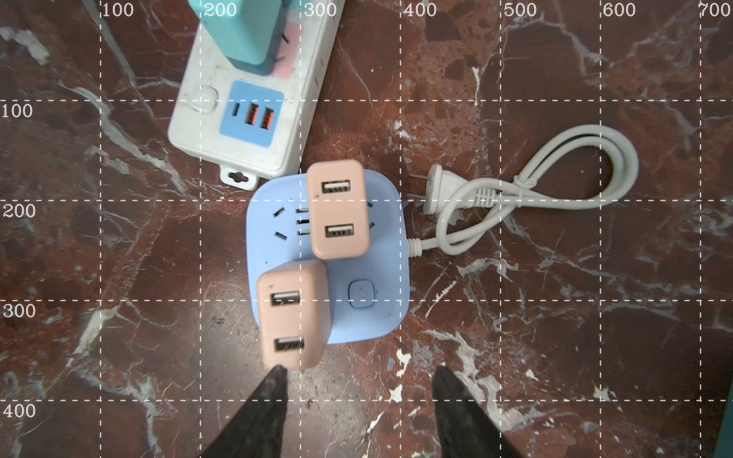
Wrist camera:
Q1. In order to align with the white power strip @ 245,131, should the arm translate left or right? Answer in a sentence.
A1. The white power strip @ 245,131 is positioned to the gripper's left.

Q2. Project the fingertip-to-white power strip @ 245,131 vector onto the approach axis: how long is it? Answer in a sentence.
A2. The forward offset of the white power strip @ 245,131 from the gripper's fingertips along the gripper's axis is 4.3 in.

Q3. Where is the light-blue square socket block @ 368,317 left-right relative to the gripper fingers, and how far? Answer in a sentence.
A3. The off-center distance of the light-blue square socket block @ 368,317 from the gripper centerline is 0.4 in right.

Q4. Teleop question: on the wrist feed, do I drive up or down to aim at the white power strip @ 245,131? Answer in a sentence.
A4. For the fingers to point right at the white power strip @ 245,131, the wrist-cam view says move up.

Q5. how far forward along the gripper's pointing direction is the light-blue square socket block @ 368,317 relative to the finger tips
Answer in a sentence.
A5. The gripper's remaining advance to be level with the light-blue square socket block @ 368,317 is 2.2 in.

